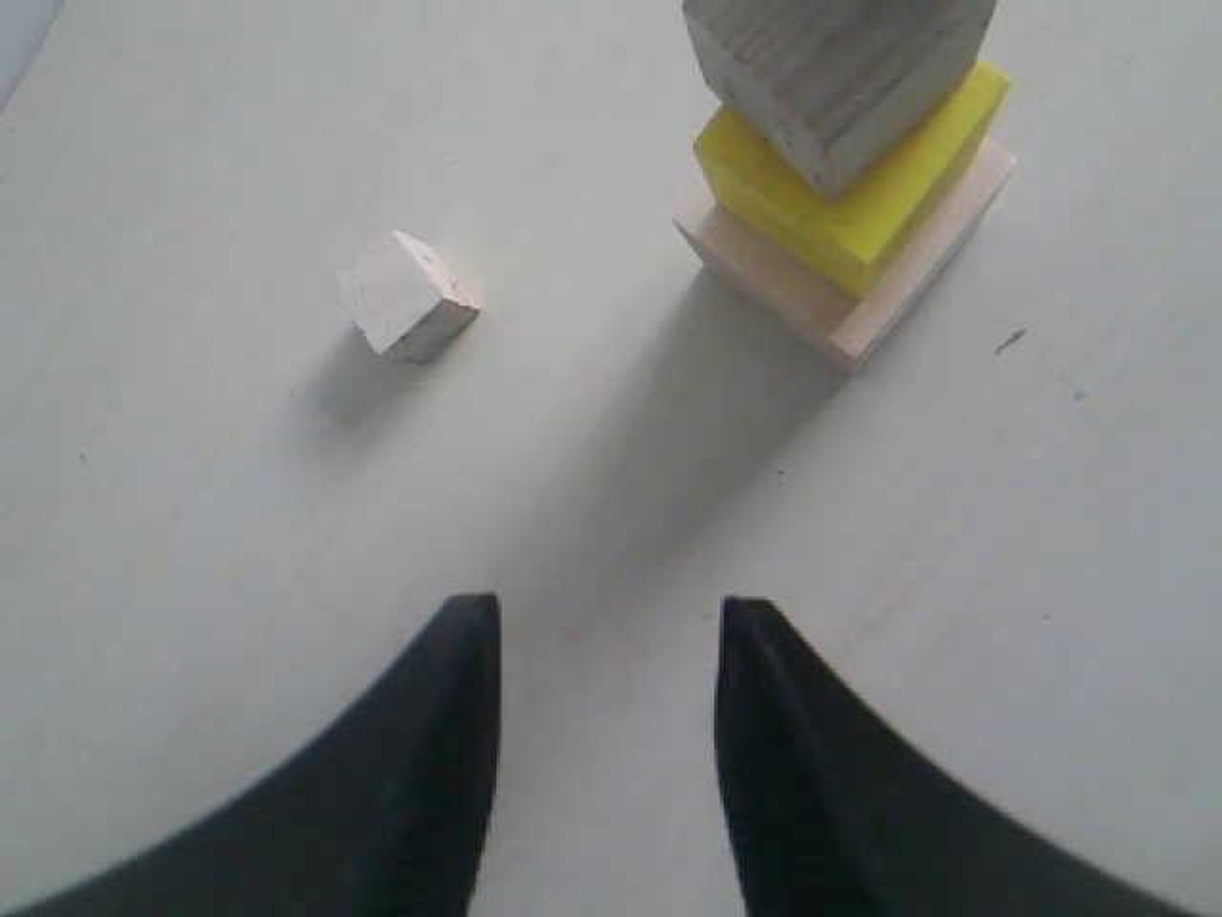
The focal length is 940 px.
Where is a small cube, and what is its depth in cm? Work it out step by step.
Position in the image: (405, 300)
Edges: (365, 255), (444, 346)
Size in pixels = √((444 − 365)² + (346 − 255)²) = 121 px
True size ≈ 5.3 cm
Depth = focal length × true size / size in pixels = 940 × 5.3 / 121 = 41.2 cm
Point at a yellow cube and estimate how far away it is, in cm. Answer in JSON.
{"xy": [854, 234], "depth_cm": 25.3}
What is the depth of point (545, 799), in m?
0.41
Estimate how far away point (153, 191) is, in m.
0.47
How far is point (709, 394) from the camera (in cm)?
40.1
